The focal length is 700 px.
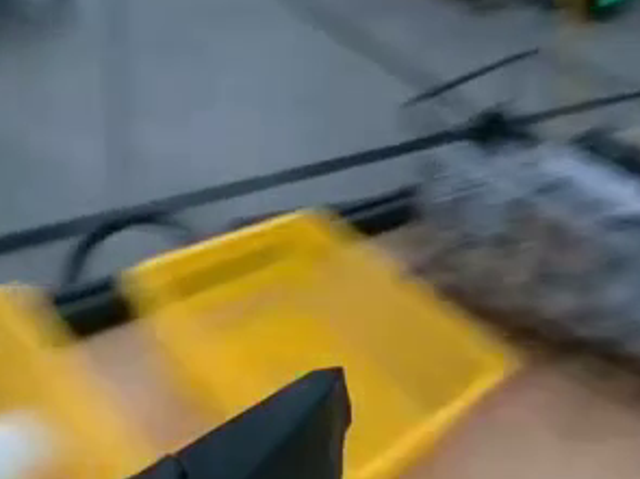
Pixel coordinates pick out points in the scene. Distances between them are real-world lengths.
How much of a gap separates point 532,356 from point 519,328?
2.4 centimetres

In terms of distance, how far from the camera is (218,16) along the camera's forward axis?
305.0cm

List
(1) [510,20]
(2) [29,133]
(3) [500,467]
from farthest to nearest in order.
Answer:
1. (1) [510,20]
2. (2) [29,133]
3. (3) [500,467]

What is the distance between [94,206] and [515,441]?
1.637 m

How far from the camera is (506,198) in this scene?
0.370m

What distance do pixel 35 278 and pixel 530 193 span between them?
4.653 ft

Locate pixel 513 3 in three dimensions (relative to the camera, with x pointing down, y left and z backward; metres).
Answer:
(-1.427, -1.158, -4.130)

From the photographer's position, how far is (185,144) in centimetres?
218.4

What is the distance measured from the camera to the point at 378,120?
2.542 m

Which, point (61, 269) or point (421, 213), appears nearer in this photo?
point (421, 213)

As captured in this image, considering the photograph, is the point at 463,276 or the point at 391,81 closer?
the point at 463,276

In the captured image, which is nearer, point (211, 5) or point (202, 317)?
point (202, 317)

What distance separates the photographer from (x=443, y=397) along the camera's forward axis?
352 mm

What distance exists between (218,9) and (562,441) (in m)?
2.979

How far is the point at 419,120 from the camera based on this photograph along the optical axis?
8.554ft

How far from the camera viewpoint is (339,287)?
1.289 feet

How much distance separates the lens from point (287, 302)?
15.95 inches

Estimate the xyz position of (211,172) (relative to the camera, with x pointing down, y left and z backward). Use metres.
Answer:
(-0.186, 0.288, -2.084)

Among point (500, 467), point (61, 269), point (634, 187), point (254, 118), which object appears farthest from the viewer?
point (254, 118)

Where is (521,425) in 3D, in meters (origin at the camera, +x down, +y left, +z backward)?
(0.102, -0.109, -0.367)

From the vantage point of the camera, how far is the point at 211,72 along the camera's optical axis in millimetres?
2601

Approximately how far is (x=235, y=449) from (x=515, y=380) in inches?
13.58

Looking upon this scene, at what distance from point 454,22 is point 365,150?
166.5 centimetres
